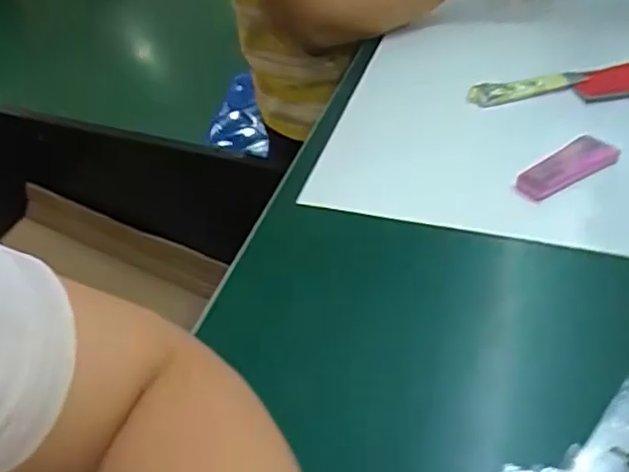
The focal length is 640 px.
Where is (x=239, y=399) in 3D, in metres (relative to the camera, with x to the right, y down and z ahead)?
(-0.031, 0.068, 0.264)

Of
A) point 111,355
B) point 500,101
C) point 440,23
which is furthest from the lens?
point 440,23

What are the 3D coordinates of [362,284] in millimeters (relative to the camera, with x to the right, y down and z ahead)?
(37, 38, 493)

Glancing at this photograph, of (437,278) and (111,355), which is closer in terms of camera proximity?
(111,355)

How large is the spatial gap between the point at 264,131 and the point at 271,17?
0.805ft

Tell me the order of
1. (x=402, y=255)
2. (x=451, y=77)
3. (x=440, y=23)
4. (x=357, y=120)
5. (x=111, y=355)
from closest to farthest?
1. (x=111, y=355)
2. (x=402, y=255)
3. (x=357, y=120)
4. (x=440, y=23)
5. (x=451, y=77)

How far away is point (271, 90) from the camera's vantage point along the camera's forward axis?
2.702 feet

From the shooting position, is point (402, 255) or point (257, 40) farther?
point (257, 40)

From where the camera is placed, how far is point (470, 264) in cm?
44.7

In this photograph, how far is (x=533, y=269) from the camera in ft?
1.422

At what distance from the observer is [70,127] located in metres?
0.766

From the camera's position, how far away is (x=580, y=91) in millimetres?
551

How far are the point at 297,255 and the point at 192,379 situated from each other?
23.5 centimetres

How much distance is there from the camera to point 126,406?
25.7 cm

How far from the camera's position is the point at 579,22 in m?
0.777

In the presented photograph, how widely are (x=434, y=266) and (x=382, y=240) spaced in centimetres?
4.3

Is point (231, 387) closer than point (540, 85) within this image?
Yes

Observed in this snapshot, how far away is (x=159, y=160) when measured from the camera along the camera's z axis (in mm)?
733

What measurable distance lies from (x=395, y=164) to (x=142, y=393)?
44.2cm

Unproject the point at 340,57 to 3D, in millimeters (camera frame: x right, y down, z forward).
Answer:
(29, -193, 687)

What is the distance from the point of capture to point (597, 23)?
0.788 meters

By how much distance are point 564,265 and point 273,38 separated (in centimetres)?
47.1

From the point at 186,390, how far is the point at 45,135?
0.642 metres
